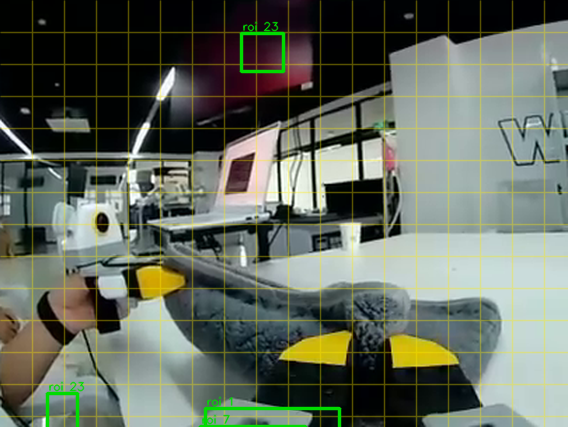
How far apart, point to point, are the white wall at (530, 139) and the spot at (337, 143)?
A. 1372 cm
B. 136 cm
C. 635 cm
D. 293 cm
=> D.
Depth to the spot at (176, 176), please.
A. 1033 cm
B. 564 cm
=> B.
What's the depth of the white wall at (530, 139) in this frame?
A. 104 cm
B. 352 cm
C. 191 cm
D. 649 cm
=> C.
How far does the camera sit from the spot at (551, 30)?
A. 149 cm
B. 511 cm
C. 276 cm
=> A.
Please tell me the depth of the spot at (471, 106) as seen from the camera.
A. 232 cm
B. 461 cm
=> A.
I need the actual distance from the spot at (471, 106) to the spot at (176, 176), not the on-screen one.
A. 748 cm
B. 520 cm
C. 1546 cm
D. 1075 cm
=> B.
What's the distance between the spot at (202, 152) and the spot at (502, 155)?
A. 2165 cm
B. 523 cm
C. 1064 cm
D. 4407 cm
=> B.
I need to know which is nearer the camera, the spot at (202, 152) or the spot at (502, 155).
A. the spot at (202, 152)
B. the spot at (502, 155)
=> B.
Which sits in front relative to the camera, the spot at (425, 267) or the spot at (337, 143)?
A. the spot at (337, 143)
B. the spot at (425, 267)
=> B.
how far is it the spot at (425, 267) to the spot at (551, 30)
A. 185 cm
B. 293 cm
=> B.
